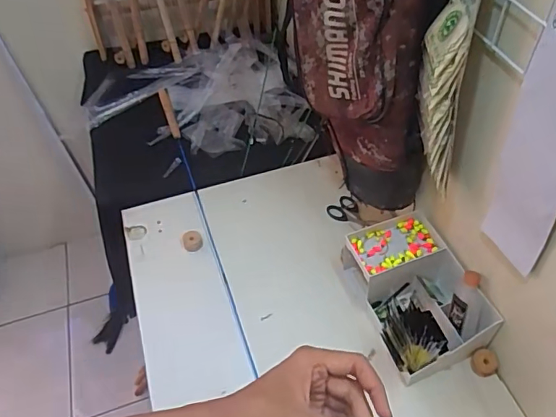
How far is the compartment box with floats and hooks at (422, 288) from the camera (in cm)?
77.8
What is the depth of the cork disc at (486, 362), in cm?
74.2
